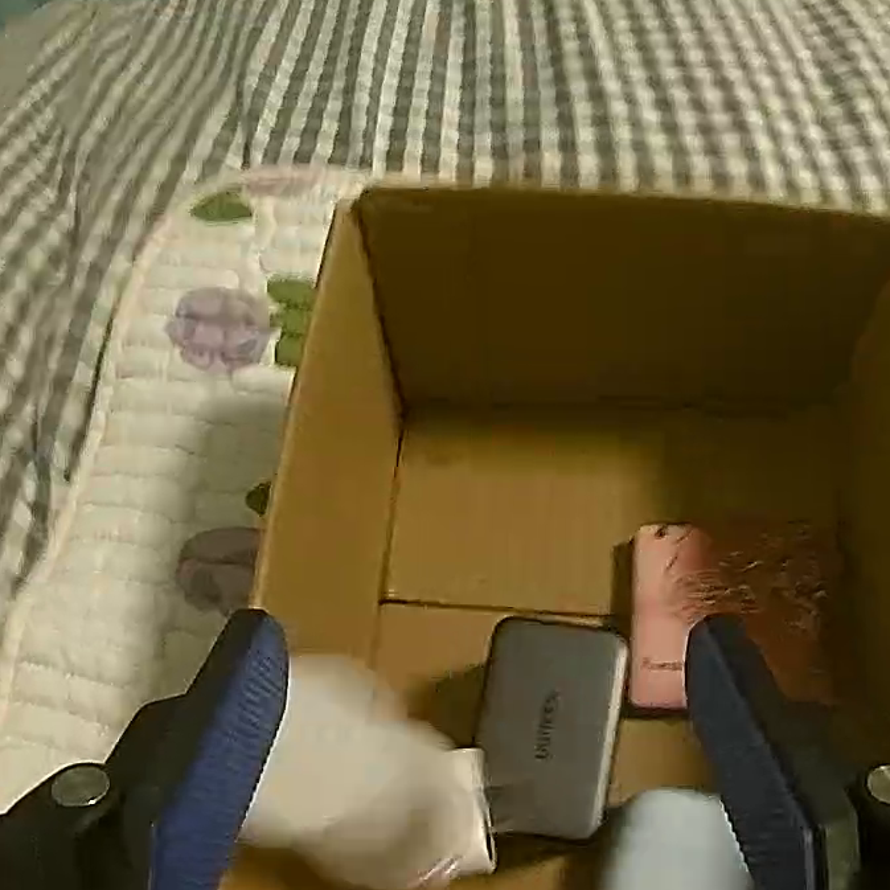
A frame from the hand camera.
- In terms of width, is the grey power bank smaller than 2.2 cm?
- nope
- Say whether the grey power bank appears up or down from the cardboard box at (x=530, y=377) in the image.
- down
